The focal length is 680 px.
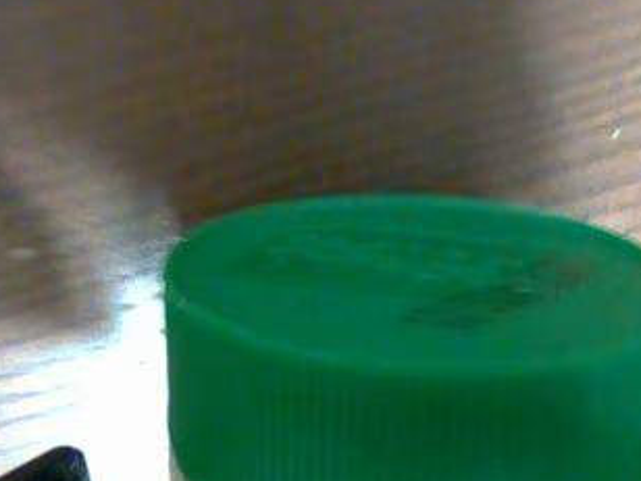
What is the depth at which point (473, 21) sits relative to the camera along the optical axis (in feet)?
0.353

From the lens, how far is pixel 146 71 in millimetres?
104

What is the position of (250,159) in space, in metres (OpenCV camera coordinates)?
(-0.011, -0.013, 0.110)

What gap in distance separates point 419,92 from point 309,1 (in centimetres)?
2.2

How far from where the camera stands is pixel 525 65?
0.111m

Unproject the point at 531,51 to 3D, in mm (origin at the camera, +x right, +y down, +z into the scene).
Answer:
(35, -32, 110)

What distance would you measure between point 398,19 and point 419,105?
14 millimetres

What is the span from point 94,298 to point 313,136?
0.044m

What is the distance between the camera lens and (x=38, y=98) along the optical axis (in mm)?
103

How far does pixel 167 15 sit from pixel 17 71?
0.075 ft

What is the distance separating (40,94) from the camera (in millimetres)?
103

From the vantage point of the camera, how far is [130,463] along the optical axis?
0.406 ft

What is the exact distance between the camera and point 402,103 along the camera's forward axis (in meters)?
0.110

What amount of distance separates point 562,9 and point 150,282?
81 millimetres

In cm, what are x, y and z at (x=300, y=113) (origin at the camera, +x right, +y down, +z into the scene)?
(-0.3, -2.0, 10.8)

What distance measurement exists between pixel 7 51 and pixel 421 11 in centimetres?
6.1

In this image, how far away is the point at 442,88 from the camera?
0.361 feet

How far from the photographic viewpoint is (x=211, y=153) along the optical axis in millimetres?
109
